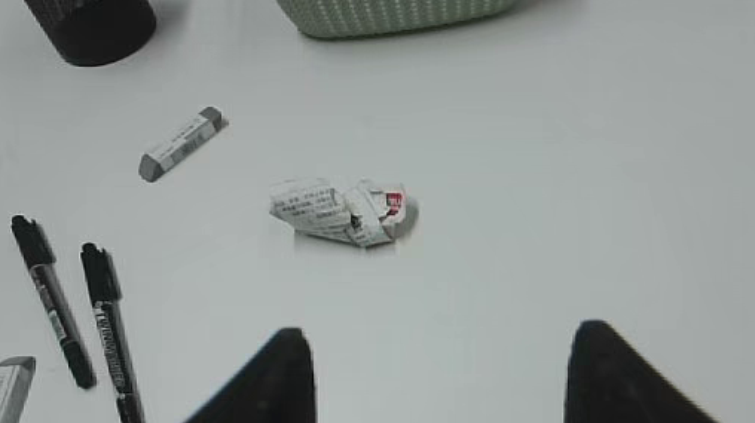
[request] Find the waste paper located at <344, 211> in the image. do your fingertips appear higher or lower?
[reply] lower
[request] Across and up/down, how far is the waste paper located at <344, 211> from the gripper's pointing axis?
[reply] left 5.0 centimeters, then down 8.3 centimeters
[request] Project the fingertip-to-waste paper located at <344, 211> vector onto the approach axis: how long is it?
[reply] 27.1 centimeters
